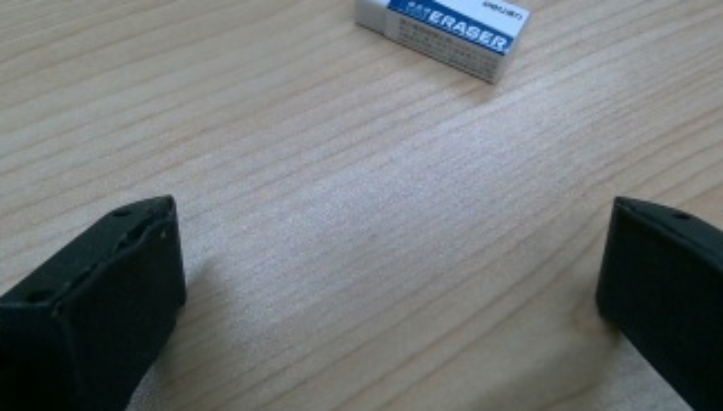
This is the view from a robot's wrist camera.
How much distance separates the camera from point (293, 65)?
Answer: That's 5.0 in.
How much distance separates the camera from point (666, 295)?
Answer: That's 2.9 in.
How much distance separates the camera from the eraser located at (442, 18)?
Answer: That's 4.8 in.
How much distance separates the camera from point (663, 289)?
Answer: That's 2.9 in.
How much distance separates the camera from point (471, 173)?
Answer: That's 4.5 in.
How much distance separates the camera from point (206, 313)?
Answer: That's 3.9 in.
